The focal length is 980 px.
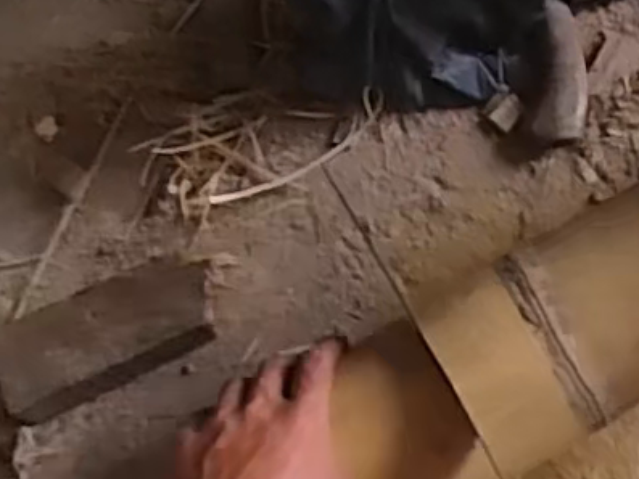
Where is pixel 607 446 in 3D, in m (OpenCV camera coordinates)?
(0.186, 0.134, 0.619)

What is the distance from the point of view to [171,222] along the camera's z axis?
720 millimetres

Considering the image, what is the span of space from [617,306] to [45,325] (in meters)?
0.366

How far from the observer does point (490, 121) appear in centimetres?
69.9

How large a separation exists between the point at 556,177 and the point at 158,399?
0.310 metres

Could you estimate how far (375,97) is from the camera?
0.684 meters

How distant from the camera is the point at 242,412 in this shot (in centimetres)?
52.2

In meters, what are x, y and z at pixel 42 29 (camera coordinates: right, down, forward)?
(-0.215, -0.168, 0.813)

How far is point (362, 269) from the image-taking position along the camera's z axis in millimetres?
687

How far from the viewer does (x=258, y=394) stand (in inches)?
20.95

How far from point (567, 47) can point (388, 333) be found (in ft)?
0.911

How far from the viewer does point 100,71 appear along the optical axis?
30.24 inches

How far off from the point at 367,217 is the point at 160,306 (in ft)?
0.497

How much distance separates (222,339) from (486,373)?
224 mm

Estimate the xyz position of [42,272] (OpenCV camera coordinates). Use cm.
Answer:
(-18.7, 2.1, 72.0)

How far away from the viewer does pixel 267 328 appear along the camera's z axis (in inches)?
26.98

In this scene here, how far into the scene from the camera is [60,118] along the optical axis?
76.1 centimetres

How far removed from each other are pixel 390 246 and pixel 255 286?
0.097 m
